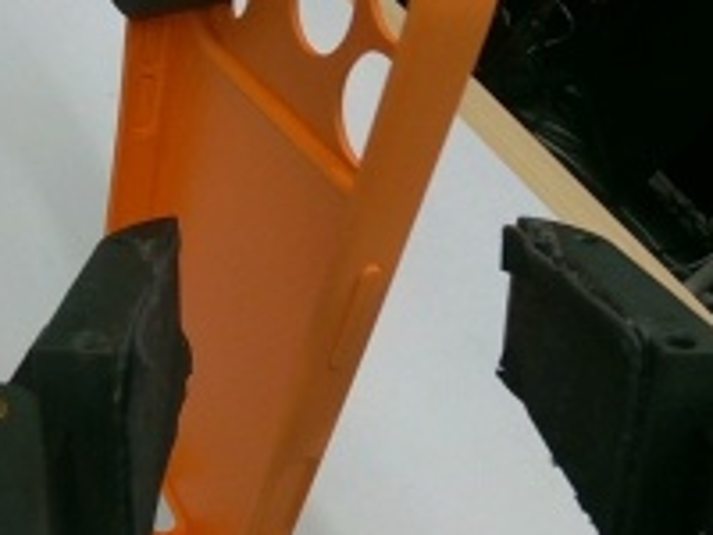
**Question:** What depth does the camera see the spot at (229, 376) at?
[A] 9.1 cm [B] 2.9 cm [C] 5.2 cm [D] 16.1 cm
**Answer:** [D] 16.1 cm

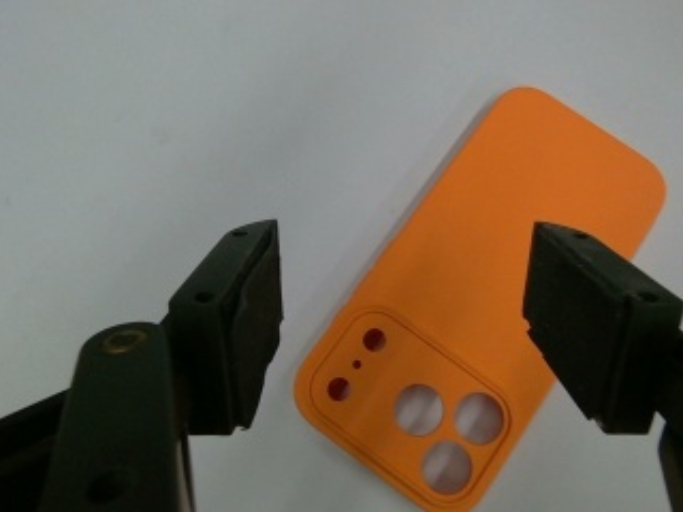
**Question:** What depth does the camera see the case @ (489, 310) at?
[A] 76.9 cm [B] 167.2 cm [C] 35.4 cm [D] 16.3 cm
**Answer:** [D] 16.3 cm

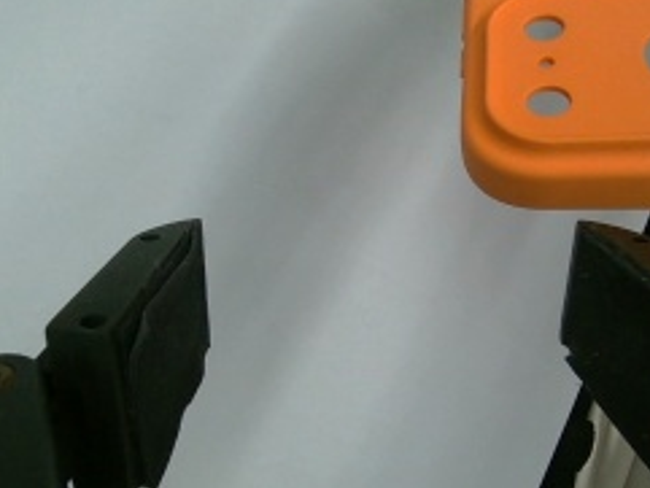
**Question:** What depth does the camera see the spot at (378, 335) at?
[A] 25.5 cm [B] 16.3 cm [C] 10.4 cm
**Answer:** [A] 25.5 cm

